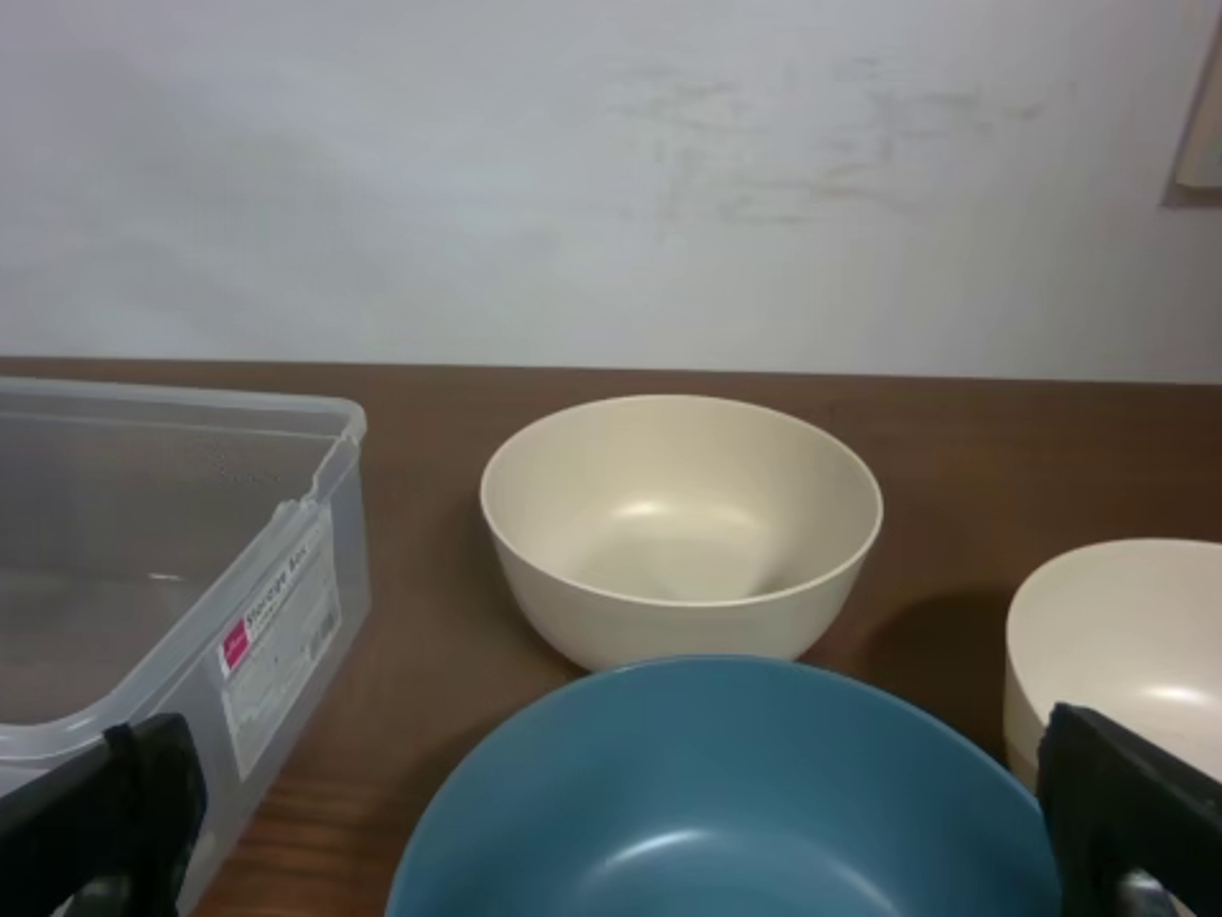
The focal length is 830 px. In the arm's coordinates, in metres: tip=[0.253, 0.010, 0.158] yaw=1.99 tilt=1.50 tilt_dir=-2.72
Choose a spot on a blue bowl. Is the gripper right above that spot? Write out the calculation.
Blue bowl: at (716, 785)
Where the gripper would land: below the picture
Gap right in the picture ≈ 0.036 m
Gap up in the picture ≈ 0.114 m
Picture right, in the arm's axes = (cos(yaw), sin(yaw)) = (cos(1.99), sin(1.99)) = (-0.407, 0.913)
Picture up, in the arm's axes = (-sin(yaw), cos(yaw)) = (-0.913, -0.407)
Move = gap right × picture right + gap up × picture up = 0.036 × (-0.407, 0.913) + 0.114 × (-0.913, -0.407) = (-0.119, -0.014) m
New position = tip + move = (0.253, 0.010) + (-0.119, -0.014) = (0.134, -0.004) m
Length of the move = √((-0.119)² + (-0.014)²) = 0.120 m
Lined up (within 0.02 m)? 0.120 ≥ 0.02, so no
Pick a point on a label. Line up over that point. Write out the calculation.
Label: at (281, 635)
Where the gripper would land: below the picture
Gap right in the picture ≈ -0.111 m
Gap up in the picture ≈ 0.151 m
Picture right, in the arm's axes = (cos(yaw), sin(yaw)) = (cos(1.99), sin(1.99)) = (-0.407, 0.913)
Picture up, in the arm's axes = (-sin(yaw), cos(yaw)) = (-0.913, -0.407)
Move = gap right × picture right + gap up × picture up = -0.111 × (-0.407, 0.913) + 0.151 × (-0.913, -0.407) = (-0.093, -0.163) m
New position = tip + move = (0.253, 0.010) + (-0.093, -0.163) = (0.160, -0.153) m
Length of the move = √((-0.093)² + (-0.163)²) = 0.188 m
Already lined up (within 0.02 m)? 0.188 ≥ 0.02, so no
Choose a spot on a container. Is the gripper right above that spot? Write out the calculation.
Container: at (105, 531)
Where the gripper would land: below the picture
Gap right in the picture ≈ -0.237 m
Gap up in the picture ≈ 0.255 m
Picture right, in the arm's axes = (cos(yaw), sin(yaw)) = (cos(1.99), sin(1.99)) = (-0.407, 0.913)
Picture up, in the arm's axes = (-sin(yaw), cos(yaw)) = (-0.913, -0.407)
Move = gap right × picture right + gap up × picture up = -0.237 × (-0.407, 0.913) + 0.255 × (-0.913, -0.407) = (-0.136, -0.320) m
New position = tip + move = (0.253, 0.010) + (-0.136, -0.320) = (0.117, -0.310) m
Length of the move = √((-0.136)² + (-0.320)²) = 0.348 m
Lined up (within 0.02 m)? 0.348 ≥ 0.02, so no
